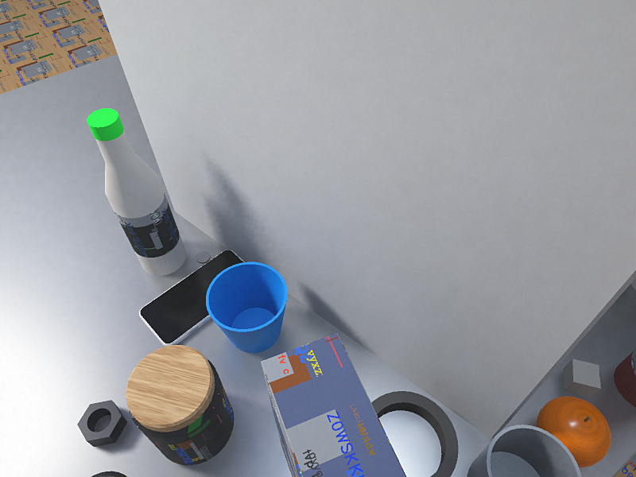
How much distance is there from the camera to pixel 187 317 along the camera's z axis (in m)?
0.592

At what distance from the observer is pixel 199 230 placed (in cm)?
68.9

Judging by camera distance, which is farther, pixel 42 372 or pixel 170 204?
pixel 170 204

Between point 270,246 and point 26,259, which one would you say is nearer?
point 270,246

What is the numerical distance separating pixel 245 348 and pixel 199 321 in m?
0.072

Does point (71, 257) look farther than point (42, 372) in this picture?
Yes

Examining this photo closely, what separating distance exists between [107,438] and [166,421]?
0.436ft

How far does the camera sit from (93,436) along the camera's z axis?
0.495 metres

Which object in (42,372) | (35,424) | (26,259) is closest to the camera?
(35,424)

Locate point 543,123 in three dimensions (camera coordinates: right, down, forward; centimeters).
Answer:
(11.6, -5.9, 25.1)

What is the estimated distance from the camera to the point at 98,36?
2186 mm

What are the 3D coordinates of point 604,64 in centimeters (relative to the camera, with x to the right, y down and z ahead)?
(12.6, -7.6, 21.4)

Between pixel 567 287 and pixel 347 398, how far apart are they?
0.159 metres

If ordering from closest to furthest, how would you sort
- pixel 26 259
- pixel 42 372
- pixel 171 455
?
1. pixel 171 455
2. pixel 42 372
3. pixel 26 259

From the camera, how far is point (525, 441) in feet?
1.514

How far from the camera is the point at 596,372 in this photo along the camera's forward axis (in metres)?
0.522

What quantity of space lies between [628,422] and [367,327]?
291 millimetres

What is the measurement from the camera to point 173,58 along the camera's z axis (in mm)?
448

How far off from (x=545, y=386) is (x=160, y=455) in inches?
16.55

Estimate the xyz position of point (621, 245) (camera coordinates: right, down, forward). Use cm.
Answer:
(16.5, 0.4, 26.5)

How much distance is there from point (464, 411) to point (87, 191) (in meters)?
0.608

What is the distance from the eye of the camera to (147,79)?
50.8 cm

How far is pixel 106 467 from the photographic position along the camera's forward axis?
49.5 centimetres
